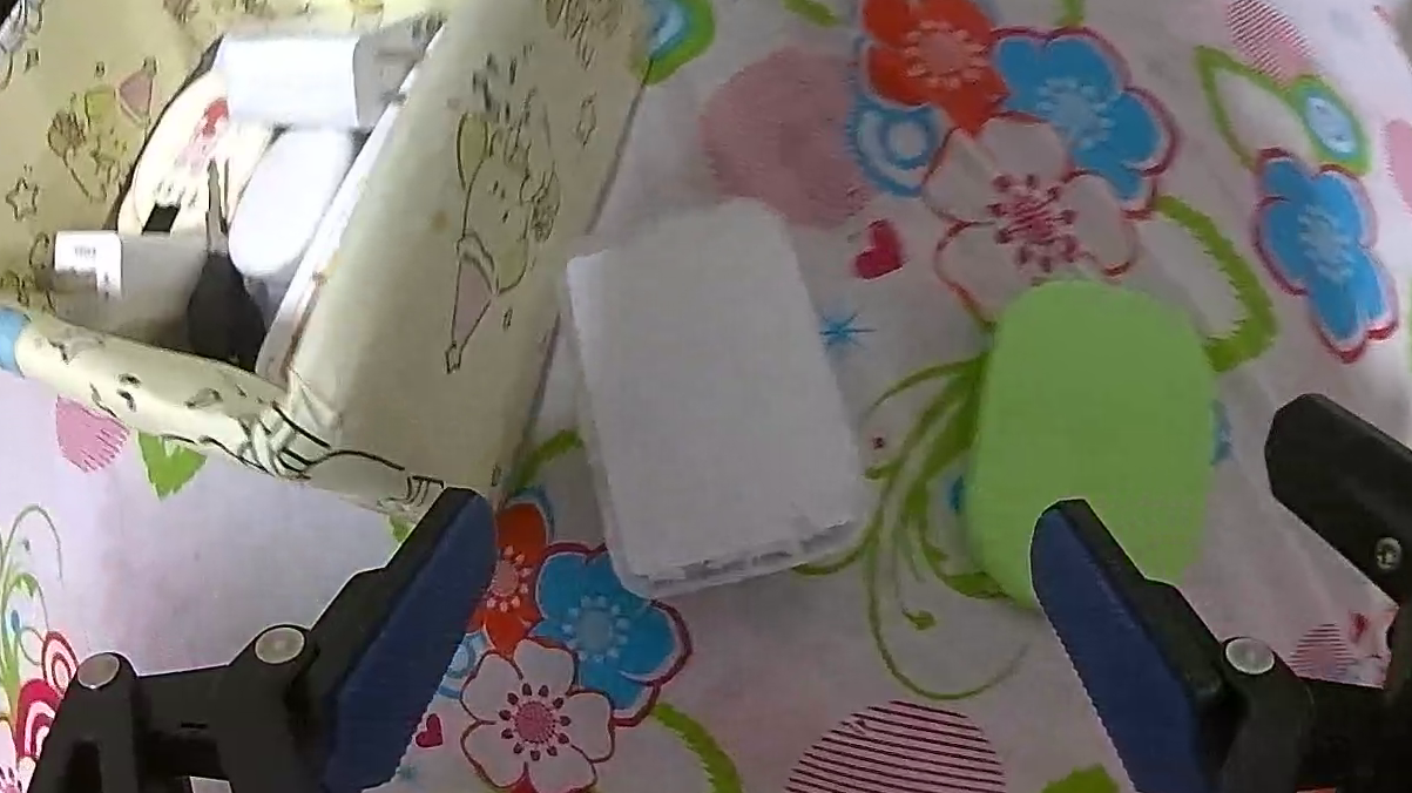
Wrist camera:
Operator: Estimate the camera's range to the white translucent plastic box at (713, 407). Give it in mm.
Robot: 153mm.
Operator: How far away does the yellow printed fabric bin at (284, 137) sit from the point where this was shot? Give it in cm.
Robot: Estimated at 18.5cm.
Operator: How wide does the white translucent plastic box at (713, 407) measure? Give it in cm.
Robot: roughly 5.7cm
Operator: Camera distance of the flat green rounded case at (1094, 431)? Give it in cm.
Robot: Roughly 17.6cm.
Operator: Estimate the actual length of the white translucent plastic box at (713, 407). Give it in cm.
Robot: About 8.5cm, I think.
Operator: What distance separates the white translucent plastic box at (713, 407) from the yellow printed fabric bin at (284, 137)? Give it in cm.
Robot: The distance is about 15.9cm.
